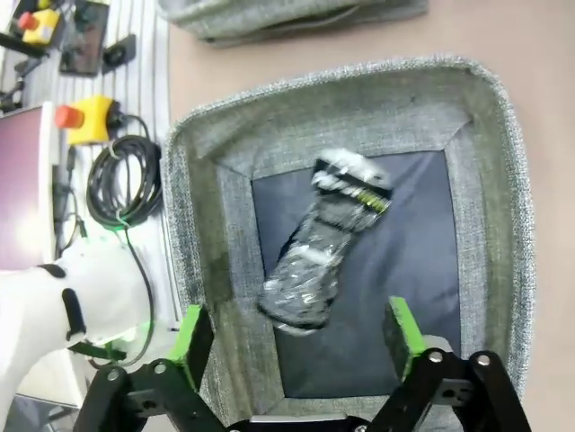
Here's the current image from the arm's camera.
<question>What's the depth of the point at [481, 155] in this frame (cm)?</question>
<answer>21.1cm</answer>
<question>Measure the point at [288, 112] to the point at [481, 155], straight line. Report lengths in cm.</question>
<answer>14.9cm</answer>
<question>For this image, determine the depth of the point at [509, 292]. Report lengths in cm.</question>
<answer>17.6cm</answer>
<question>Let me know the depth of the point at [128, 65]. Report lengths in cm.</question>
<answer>48.2cm</answer>
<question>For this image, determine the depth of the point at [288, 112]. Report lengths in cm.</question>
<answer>23.5cm</answer>
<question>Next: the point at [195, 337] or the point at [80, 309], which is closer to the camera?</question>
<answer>the point at [195, 337]</answer>
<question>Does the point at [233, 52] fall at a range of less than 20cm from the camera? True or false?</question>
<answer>false</answer>
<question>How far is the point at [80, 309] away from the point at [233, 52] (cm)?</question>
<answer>34.7cm</answer>
